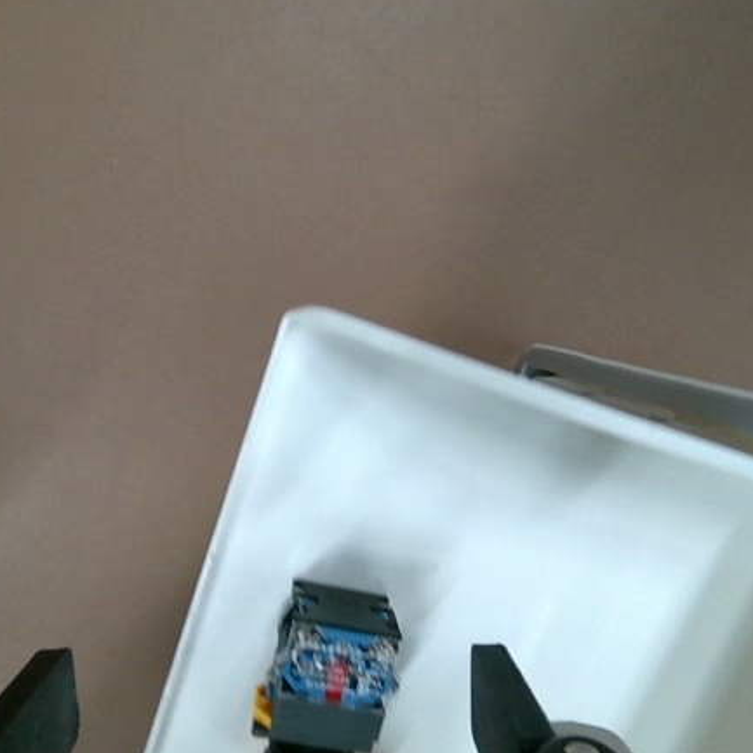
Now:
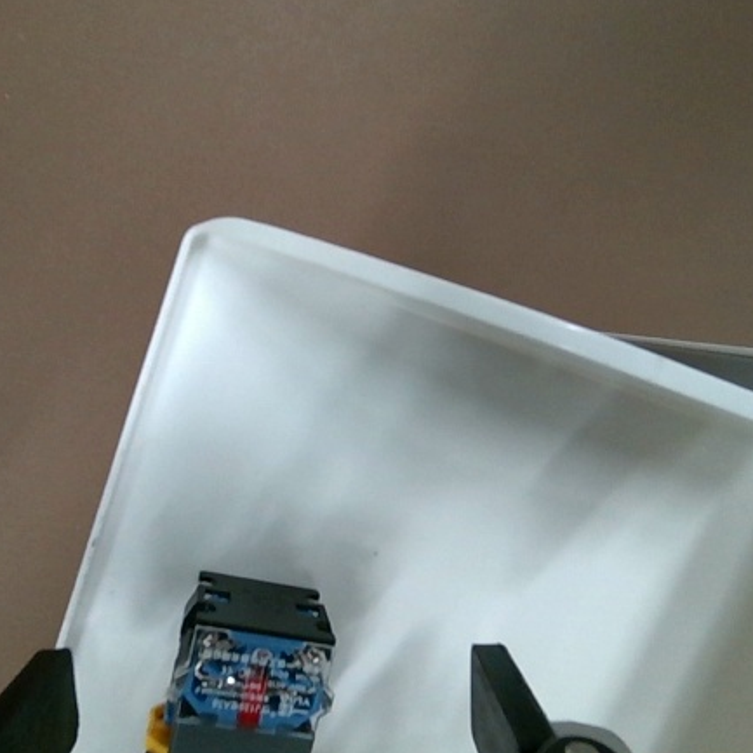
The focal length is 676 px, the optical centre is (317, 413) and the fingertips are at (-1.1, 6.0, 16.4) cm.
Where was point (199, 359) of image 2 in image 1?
[294, 413]
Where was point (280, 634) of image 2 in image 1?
[358, 630]
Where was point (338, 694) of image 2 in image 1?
[404, 679]
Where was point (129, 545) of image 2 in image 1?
[238, 558]
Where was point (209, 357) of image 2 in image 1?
[303, 412]
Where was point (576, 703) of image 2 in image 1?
[608, 697]
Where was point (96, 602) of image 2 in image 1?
[212, 602]
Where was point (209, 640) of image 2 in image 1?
[303, 633]
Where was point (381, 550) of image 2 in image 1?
[440, 564]
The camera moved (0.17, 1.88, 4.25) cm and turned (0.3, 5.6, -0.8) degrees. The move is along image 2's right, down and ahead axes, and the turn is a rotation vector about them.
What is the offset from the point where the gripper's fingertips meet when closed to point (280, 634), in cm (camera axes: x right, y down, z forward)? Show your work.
Same point in image 1: (358, 630)
Lens distortion: small
With the camera's turn undone = (358, 630) rotated by (-0.3, -5.6, 0.8) degrees = (289, 634)
Shift in x = 289 - 280 = 9 px, too small to triangulate
Estimated depth: about 15.2 cm
Right of the camera = (x - centre x) * depth / focal length = (280 - 317) * 15.2 / 676 = -0.8 cm
Down from the camera = (y - centre y) * depth / focal length = (634 - 413) * 15.2 / 676 = 5.0 cm
Offset = (right, down, depth) - fingertips = (-0.8, 5.0, 15.2) - (-1.1, 6.0, 16.4) = (0.3, -1.0, -1.2) cm
Between the fingers? maybe
